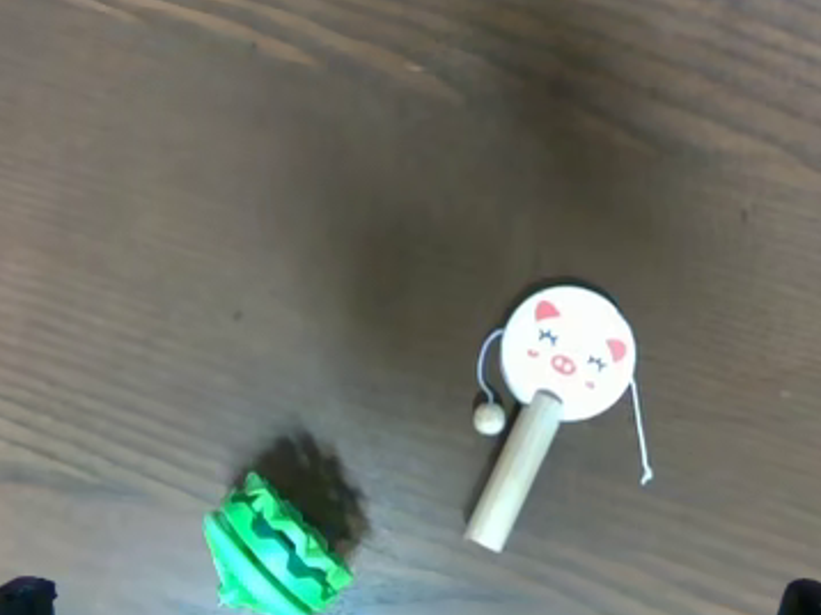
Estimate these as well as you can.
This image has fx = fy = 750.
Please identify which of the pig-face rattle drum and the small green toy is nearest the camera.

The small green toy.

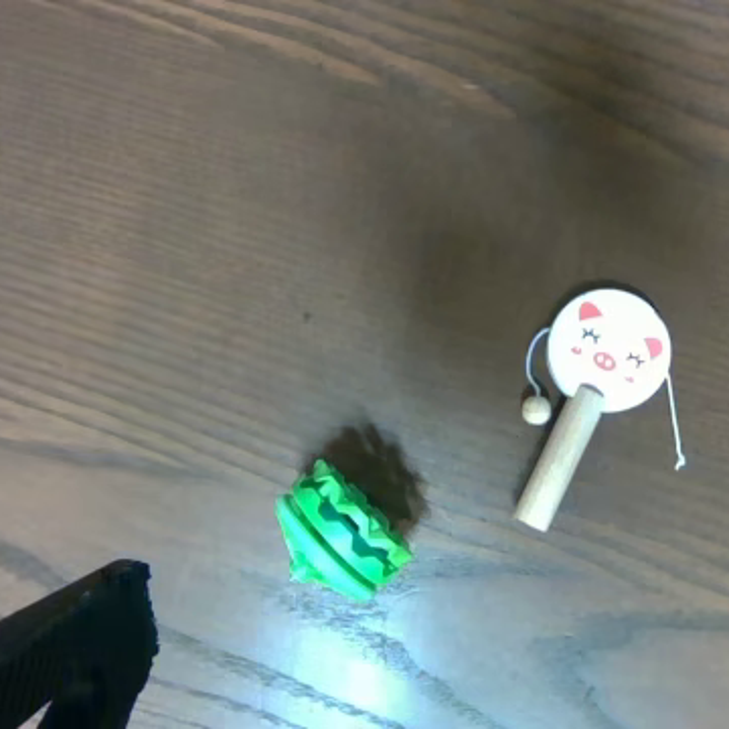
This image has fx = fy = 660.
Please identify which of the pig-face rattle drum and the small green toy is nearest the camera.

The small green toy.

